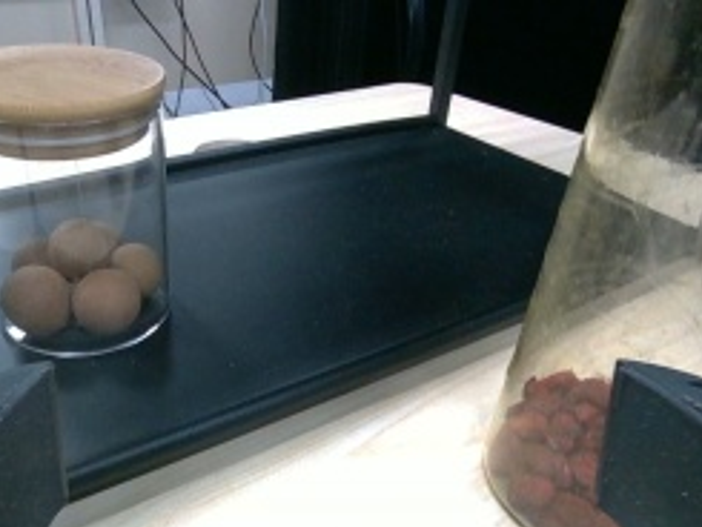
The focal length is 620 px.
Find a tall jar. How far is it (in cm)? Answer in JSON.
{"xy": [50, 104], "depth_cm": 16.5}
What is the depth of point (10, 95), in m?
0.167
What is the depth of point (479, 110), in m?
0.504
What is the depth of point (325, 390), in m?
0.204
